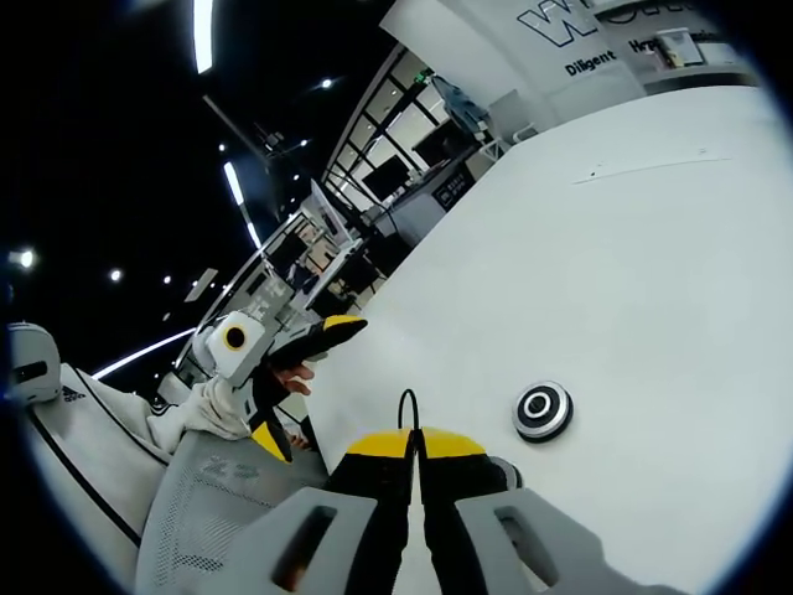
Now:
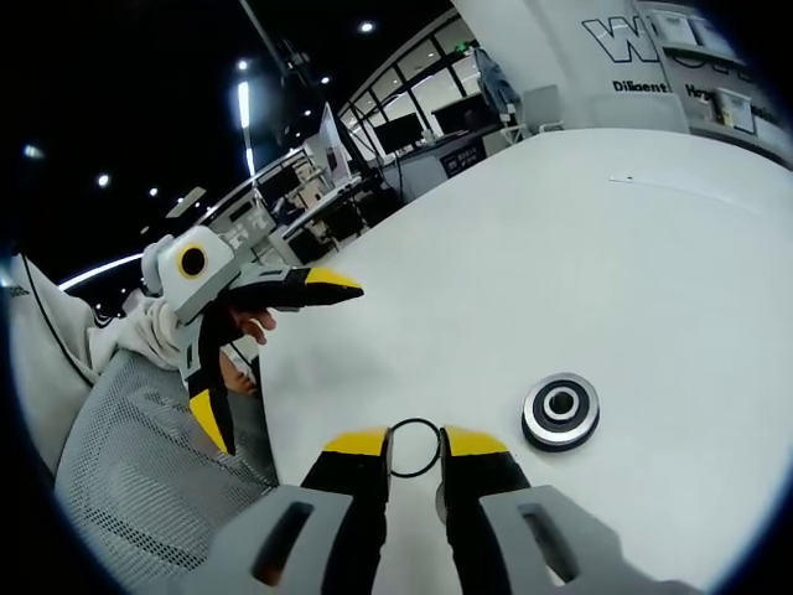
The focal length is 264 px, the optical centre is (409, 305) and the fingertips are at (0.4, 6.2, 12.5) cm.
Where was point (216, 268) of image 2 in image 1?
[254, 340]
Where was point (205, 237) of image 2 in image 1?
[240, 318]
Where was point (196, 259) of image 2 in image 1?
[237, 336]
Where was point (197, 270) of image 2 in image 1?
[240, 344]
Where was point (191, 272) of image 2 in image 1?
[235, 345]
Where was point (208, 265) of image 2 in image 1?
[248, 339]
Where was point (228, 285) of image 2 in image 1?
[267, 352]
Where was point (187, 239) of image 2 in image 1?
[227, 322]
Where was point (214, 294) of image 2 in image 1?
[258, 360]
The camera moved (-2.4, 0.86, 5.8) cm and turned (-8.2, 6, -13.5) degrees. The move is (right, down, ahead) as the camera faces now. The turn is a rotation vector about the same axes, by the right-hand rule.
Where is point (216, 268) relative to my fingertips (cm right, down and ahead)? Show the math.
Same point in image 1: (254, 340)
Lens distortion: too large to triangulate
Depth by eye ~ 18.1 cm
Right of the camera ~ -16.7 cm
Down from the camera ~ -3.2 cm
Offset = (right, down, depth) - fingertips = (-16.7, -3.2, 18.1) - (0.4, 6.2, 12.5) = (-17.1, -9.4, 5.6) cm
Would closing now pinch that exact spot? no
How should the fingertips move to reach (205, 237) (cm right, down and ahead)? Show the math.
Same point in image 1: (240, 318)
Lens distortion: too large to triangulate
Depth by eye ~ 16.6 cm
Right of the camera ~ -17.1 cm
Down from the camera ~ -5.7 cm
Offset = (right, down, depth) - fingertips = (-17.1, -5.7, 16.6) - (0.4, 6.2, 12.5) = (-17.5, -11.9, 4.1) cm
Would closing now pinch that exact spot? no
